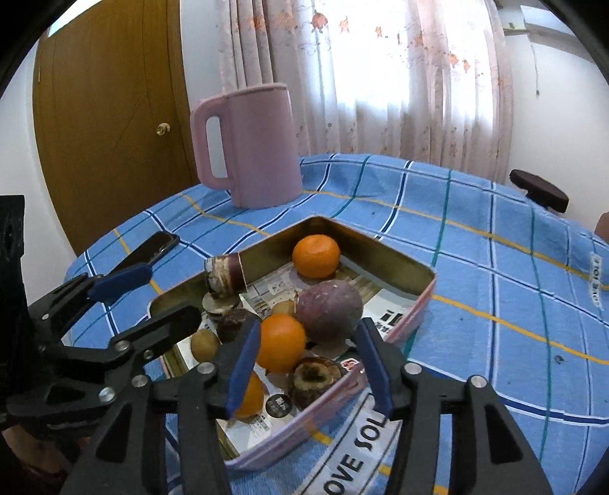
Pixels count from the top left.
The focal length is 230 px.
[request] how much further back is the tall pink jug at column 247, row 144 compared to the kiwi at column 204, row 344
Measure in cm.
[reply] about 17.8 centimetres
[request] In this photo, does the pink metal tin at column 418, row 304 lie less than 10 centimetres from the point the shot was taken from?
[reply] no
[request] Identify the one closer to the camera: the purple passion fruit at column 329, row 308 or the black phone at column 152, row 248.
[reply] the purple passion fruit
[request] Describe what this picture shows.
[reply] A black gripper reaches toward a rectangular container of oranges and other fruit on a blue checked cloth, with a pink jug, a wooden door and a curtained window behind.
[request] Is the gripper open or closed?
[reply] It is open.
[request] Say which is nearer to the lens: the orange at column 280, row 341 or the surface at column 378, row 144.
[reply] the orange at column 280, row 341
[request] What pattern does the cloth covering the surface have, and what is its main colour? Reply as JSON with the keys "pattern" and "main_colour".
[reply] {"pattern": "checked", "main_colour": "blue"}
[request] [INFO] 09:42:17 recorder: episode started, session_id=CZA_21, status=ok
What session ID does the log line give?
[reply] CZA_21
